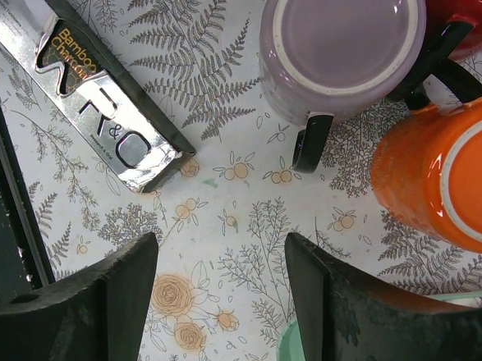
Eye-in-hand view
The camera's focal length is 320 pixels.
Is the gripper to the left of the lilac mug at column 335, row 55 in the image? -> yes
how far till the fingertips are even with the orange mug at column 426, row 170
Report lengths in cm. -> 3.8
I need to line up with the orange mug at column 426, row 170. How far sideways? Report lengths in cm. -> 10.9 right
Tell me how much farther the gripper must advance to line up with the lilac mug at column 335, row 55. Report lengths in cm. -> 8.1
